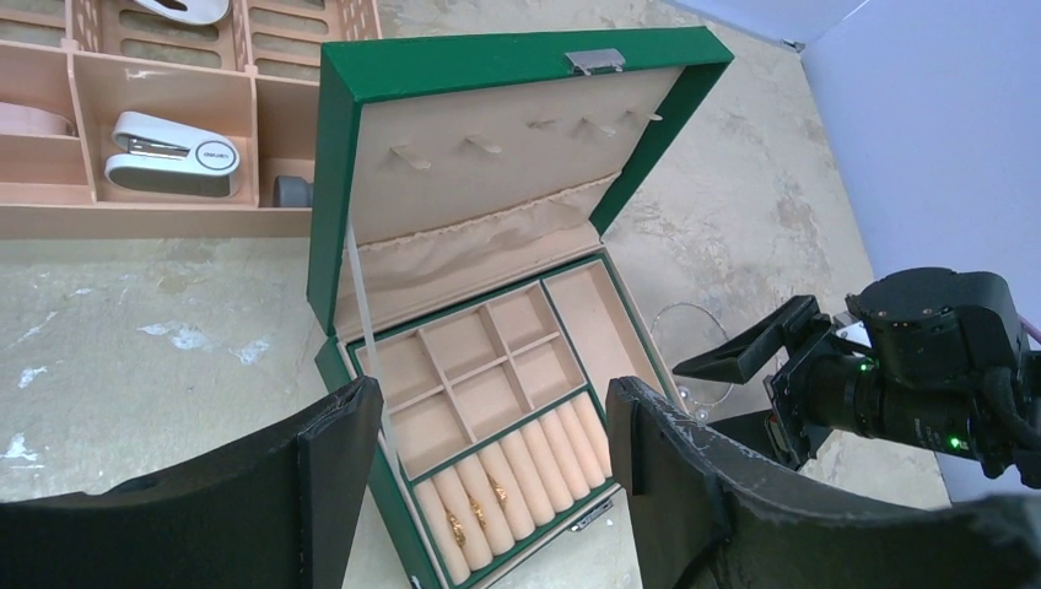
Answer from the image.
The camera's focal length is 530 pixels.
Operator: pos of the green box lid relative to cam, x forward, y left, z up, in inches
Robot: [7.5, 1.4, 3.1]
Operator: What is the position of the box latch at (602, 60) in inches, measured from the camera along the axes x forward, y left, z up?
Robot: [9.1, -1.3, 4.1]
Operator: Output the position of the white stapler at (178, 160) relative to the camera: x, y, z in inches, axes x forward, y left, z up.
Robot: [11.8, 7.9, 3.1]
